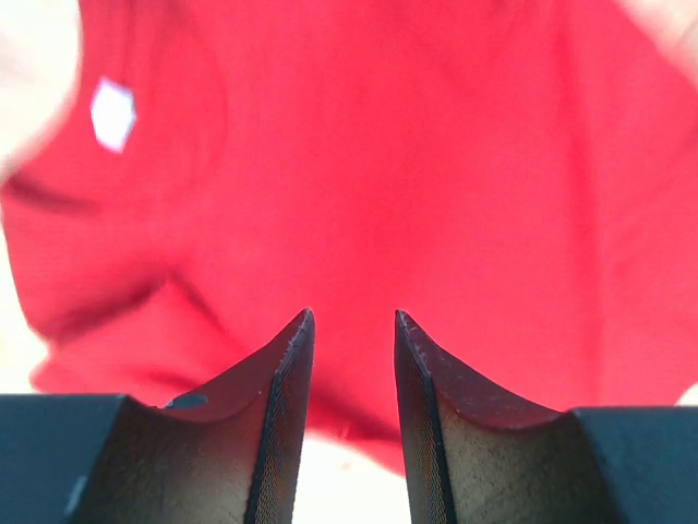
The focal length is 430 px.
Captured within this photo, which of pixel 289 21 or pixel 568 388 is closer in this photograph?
pixel 289 21

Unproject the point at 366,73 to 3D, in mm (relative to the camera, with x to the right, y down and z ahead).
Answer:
(7, -124, 275)

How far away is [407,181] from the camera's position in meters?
0.304

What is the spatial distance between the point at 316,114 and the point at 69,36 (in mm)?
147

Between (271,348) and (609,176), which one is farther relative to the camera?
(609,176)

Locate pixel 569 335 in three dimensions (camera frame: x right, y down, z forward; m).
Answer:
(0.194, 0.064, 0.384)

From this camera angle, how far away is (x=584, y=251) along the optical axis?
13.86 inches

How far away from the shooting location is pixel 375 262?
32.3 cm

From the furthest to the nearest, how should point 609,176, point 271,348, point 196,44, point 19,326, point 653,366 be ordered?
point 653,366
point 609,176
point 19,326
point 196,44
point 271,348

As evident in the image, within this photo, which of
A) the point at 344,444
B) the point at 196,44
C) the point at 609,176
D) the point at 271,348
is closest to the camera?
the point at 271,348

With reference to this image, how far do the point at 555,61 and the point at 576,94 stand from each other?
2.9 centimetres

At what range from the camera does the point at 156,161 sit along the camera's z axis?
0.891 feet

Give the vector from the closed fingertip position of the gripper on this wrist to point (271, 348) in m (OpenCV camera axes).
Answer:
(-0.020, 0.000, -0.043)

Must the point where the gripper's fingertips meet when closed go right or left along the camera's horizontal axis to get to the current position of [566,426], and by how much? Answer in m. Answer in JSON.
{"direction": "right", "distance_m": 0.019}

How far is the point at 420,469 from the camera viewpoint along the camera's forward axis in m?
0.087

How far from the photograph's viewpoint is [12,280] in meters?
0.280

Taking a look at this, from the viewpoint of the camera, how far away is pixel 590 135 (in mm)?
316

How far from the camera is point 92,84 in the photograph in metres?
0.250

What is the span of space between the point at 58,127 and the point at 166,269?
107 millimetres

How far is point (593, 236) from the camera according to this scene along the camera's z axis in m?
0.348

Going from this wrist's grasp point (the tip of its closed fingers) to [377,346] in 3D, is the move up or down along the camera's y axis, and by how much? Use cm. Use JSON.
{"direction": "down", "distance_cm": 4.7}

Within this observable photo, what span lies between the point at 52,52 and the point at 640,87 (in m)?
0.391

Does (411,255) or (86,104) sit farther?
(411,255)

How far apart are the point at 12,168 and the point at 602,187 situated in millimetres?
414

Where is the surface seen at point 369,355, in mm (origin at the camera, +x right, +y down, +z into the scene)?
(10, 74, 352)

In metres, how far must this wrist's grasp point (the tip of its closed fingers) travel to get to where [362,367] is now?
0.216

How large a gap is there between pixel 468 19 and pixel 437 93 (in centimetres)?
4.9
